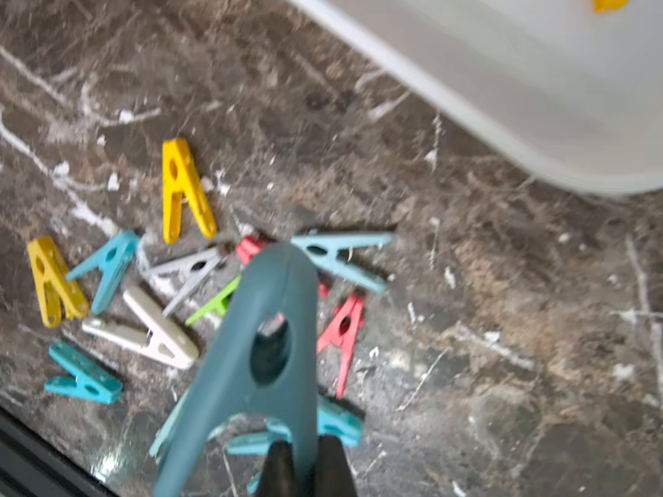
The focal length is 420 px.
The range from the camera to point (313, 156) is 9.0in.
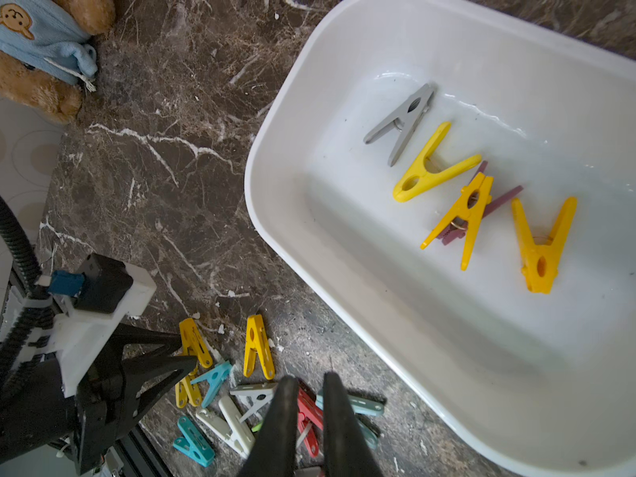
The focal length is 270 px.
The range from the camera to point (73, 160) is 16.4in.
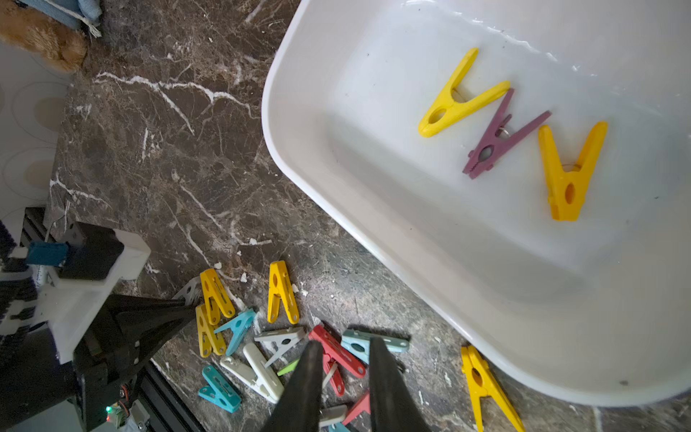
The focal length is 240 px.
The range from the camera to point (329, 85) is 7.8in.
